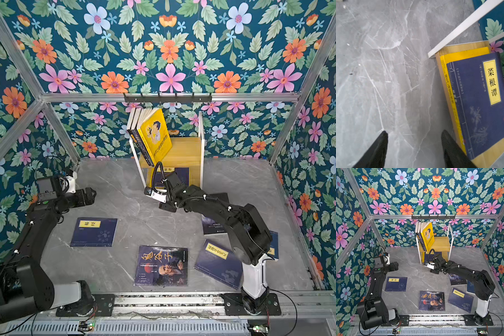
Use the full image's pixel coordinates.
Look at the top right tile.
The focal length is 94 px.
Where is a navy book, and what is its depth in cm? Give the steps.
Location: (481, 104)
Opposite edges: (472, 57), (491, 146)
Size in pixels = sqrt((491 - 472)^2 + (146 - 57)^2) = 91 px
True size ≈ 18.2 cm
Distance from the camera = focal length * true size / size in pixels = 94 * 18.2 / 91 = 18.8 cm
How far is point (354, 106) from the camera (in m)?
0.169
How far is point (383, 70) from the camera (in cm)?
19.5
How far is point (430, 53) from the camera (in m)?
0.226
